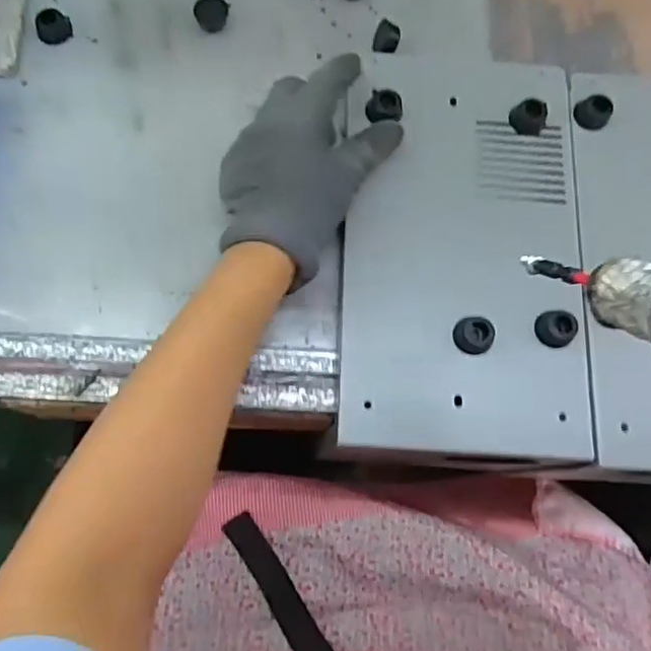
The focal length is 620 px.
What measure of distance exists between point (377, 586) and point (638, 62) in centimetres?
45.5

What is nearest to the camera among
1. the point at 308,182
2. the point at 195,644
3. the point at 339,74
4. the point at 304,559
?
the point at 308,182

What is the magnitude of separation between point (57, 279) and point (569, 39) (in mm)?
406

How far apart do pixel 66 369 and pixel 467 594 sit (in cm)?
36.6

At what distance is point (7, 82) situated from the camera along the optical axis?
0.418 m

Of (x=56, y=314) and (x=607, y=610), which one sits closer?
(x=56, y=314)

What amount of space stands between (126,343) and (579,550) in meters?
0.428

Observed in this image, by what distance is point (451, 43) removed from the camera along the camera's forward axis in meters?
0.464

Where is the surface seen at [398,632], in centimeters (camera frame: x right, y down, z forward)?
(5.1, 22.4, 46.0)

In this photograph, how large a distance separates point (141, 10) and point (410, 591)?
0.501 metres

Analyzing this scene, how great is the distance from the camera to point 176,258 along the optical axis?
1.316 feet

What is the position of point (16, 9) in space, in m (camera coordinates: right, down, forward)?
(-0.225, -0.228, 0.431)

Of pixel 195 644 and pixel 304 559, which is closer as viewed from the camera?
pixel 195 644

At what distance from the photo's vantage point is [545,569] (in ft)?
1.754

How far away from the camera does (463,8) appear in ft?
1.546

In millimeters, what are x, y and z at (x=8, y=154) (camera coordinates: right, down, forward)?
(-219, -117, 409)

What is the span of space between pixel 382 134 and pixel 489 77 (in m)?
0.108

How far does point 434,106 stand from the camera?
1.420ft

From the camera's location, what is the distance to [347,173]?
374 mm

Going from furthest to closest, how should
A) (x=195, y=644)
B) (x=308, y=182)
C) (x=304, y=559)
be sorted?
(x=304, y=559)
(x=195, y=644)
(x=308, y=182)

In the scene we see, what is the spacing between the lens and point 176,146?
42.0cm

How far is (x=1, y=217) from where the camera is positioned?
0.400 m
